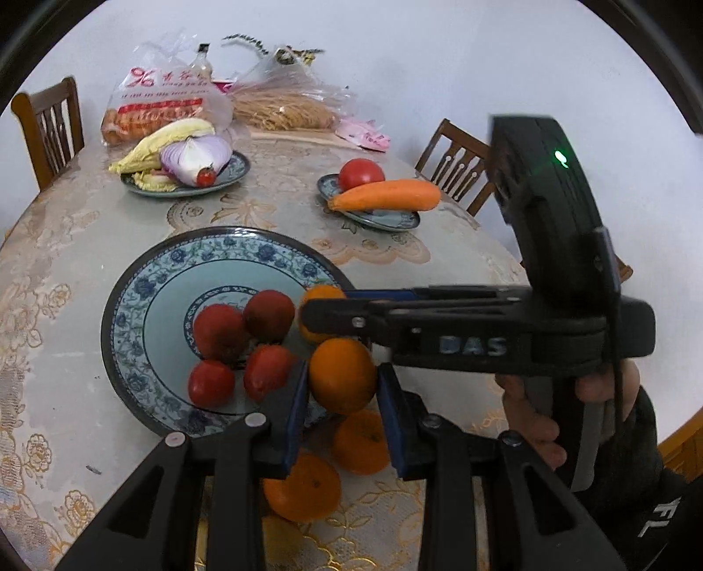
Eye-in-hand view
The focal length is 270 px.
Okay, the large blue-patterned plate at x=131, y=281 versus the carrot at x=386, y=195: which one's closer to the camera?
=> The large blue-patterned plate
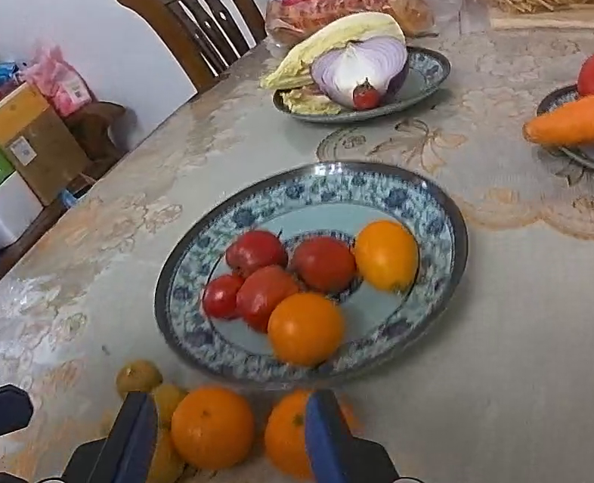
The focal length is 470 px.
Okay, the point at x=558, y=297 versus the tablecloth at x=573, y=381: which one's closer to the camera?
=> The tablecloth at x=573, y=381
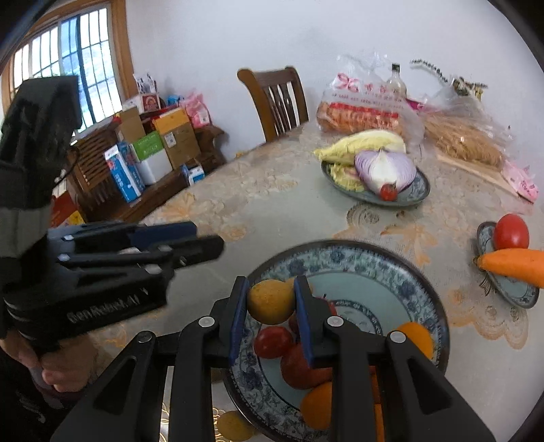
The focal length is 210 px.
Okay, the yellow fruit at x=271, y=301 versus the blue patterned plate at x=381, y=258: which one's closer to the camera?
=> The yellow fruit
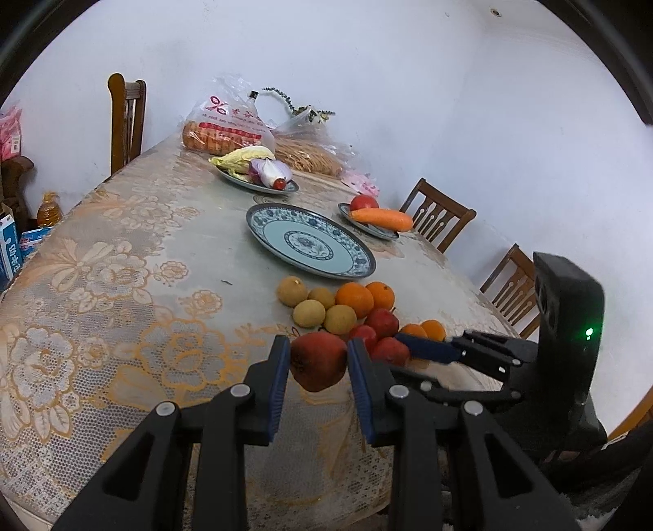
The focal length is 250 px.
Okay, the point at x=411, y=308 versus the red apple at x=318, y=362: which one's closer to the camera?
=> The red apple at x=318, y=362
